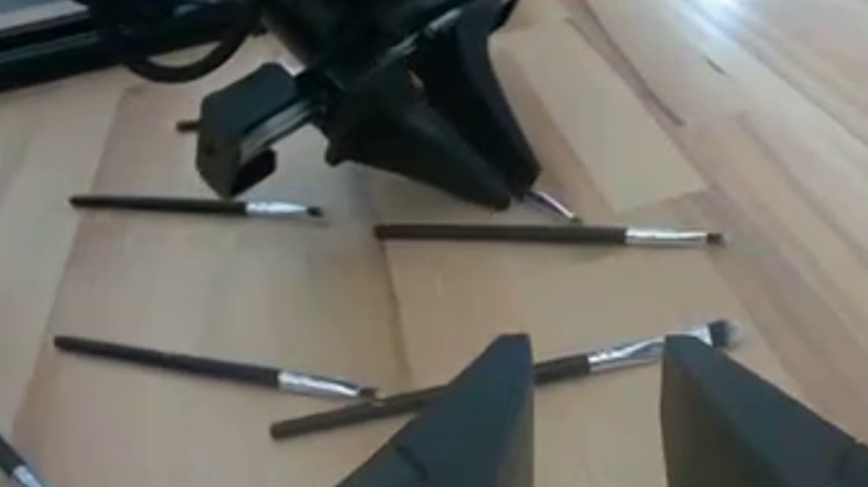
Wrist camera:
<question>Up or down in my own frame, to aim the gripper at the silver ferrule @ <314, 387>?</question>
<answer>down</answer>
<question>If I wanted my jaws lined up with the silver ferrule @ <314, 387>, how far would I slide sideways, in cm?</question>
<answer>left: 8.1</answer>
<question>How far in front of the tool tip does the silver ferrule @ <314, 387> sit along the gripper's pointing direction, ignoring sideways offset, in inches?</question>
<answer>5.9</answer>
